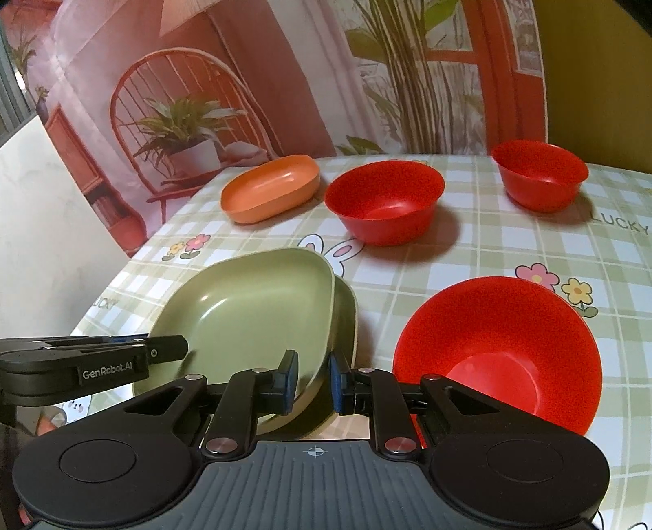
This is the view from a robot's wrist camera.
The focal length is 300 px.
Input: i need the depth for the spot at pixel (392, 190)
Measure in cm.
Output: It's about 31.7 cm away.
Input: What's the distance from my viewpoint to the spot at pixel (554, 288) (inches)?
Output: Roughly 7.6 in from the viewpoint.
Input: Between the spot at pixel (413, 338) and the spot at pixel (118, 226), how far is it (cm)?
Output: roughly 102.6 cm
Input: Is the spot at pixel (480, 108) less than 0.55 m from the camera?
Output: yes
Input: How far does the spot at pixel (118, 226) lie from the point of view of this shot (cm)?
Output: I'd say 86.7 cm.
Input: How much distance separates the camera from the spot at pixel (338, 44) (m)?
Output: Approximately 0.364 m.
